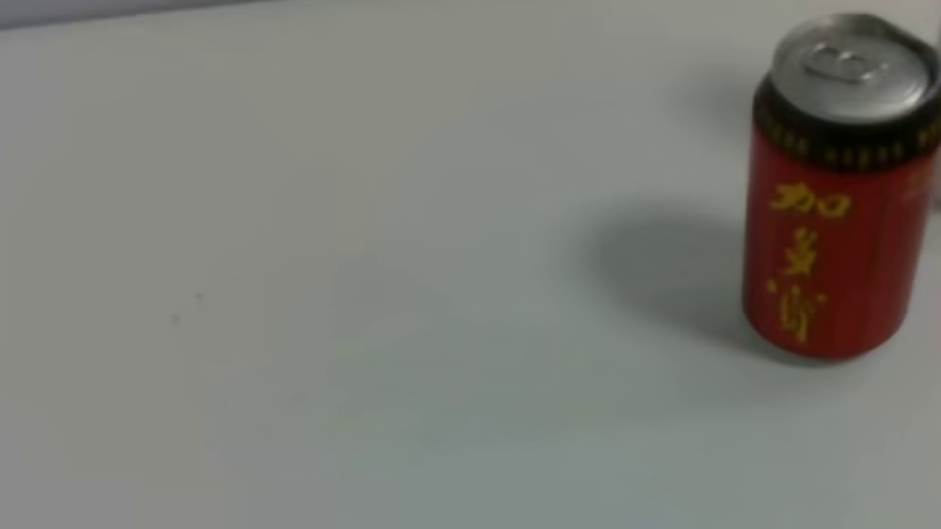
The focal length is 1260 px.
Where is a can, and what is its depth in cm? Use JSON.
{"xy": [852, 94], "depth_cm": 40.8}
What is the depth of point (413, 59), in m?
0.622
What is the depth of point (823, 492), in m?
0.444
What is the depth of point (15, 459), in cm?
46.7
